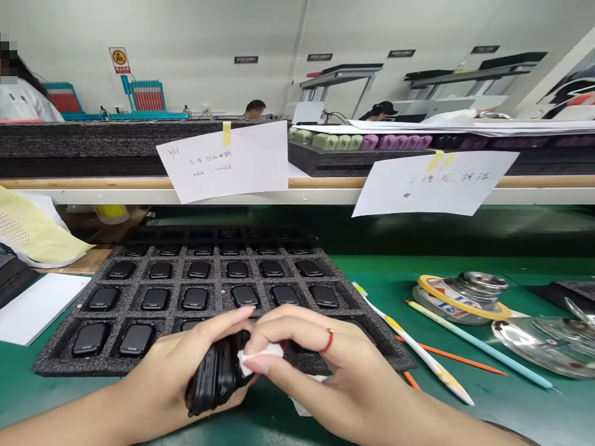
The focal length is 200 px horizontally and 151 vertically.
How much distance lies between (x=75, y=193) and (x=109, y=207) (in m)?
0.245

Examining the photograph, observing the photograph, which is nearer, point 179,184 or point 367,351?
point 367,351

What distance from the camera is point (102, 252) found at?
0.305 metres

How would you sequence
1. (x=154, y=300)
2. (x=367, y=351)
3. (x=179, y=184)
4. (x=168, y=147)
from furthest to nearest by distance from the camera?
(x=154, y=300)
(x=179, y=184)
(x=168, y=147)
(x=367, y=351)

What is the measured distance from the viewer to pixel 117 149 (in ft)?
0.538

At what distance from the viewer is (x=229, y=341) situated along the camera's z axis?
6.26 inches

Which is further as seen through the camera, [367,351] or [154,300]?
[154,300]

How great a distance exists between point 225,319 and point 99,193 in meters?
0.257

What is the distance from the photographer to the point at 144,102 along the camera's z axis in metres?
1.912

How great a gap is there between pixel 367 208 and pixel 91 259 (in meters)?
0.504

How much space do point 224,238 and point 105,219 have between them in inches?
12.56

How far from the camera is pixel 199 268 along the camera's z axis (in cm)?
32.5

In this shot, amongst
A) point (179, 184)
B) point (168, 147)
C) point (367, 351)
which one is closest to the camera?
point (367, 351)

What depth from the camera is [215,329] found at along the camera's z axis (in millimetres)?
142

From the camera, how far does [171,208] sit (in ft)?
1.939

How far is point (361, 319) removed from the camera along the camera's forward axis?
0.337m

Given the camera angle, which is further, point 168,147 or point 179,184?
point 179,184

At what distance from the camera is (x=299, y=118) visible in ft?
7.464

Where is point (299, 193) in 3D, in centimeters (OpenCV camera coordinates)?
(0.1, -5.2, 28.7)

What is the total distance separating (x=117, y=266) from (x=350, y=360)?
1.202ft

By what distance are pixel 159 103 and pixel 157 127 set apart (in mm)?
2908

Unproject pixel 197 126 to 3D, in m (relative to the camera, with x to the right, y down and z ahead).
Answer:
(-0.098, -0.134, 0.187)

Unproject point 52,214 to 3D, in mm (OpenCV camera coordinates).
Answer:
(-334, -18, 176)
